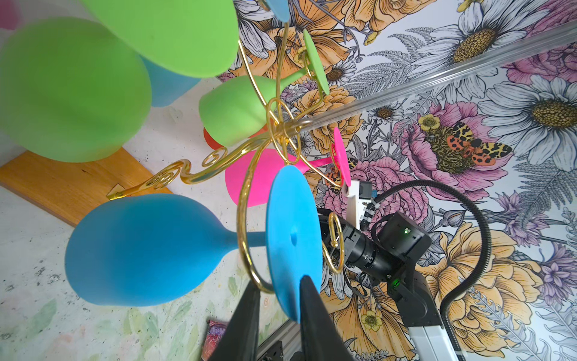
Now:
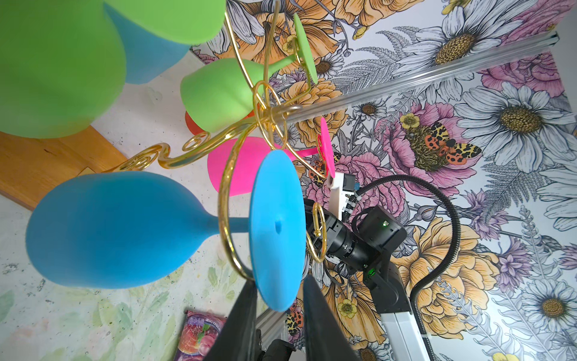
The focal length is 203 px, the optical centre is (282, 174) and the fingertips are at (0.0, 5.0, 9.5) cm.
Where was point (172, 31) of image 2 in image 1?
[190, 68]
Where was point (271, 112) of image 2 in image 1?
[284, 127]
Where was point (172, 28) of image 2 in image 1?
[192, 64]
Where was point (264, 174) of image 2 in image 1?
[278, 189]
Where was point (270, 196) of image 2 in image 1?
[285, 210]
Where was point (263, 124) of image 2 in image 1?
[276, 139]
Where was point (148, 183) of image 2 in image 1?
[170, 204]
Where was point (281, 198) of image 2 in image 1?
[295, 211]
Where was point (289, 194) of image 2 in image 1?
[303, 207]
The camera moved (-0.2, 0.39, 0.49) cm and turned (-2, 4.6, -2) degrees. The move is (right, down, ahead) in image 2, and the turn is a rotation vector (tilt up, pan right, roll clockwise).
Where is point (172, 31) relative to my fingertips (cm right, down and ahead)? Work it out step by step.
Same point in image 1: (190, 68)
Lens distortion: small
Without the rotation = (190, 68) rotated by (2, -4.6, 2) degrees = (172, 51)
Parallax in y = 51 − 31 = 20 px
Pixels from centre = 51 − 174 = -123 px
Depth = (focal length × move down − pixels from centre × move ahead) / parallax = (203 × 0.39 − (-123) × 0.49) / 20 = (79.17 − (-60.27)) / 20 = 139.44 / 20 = 7.0 cm
Right of the camera ≈ -3.8 cm
Down from the camera ≈ -4.6 cm
Offset = (right, down, depth) − fingertips = (-3.8, -4.6, 7.0) − (0.0, 5.0, 9.5) = (-3.8, -9.6, -2.5) cm
If I closed now, would that point be between the fingertips? no
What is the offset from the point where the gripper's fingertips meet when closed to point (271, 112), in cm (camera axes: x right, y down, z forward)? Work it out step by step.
Same point in image 1: (284, 127)
Lens distortion: small
Without the rotation = (284, 127) rotated by (2, -4.6, 2) degrees = (269, 119)
Parallax in y = 119 − 112 = 7 px, too small to triangulate
Depth by eye ≈ 17.0 cm
Right of the camera ≈ -0.9 cm
Down from the camera ≈ -4.9 cm
Offset = (right, down, depth) − fingertips = (-0.9, -4.9, 17.0) − (0.0, 5.0, 9.5) = (-0.9, -9.9, 7.5) cm
If I closed now, would that point be between the fingertips? no
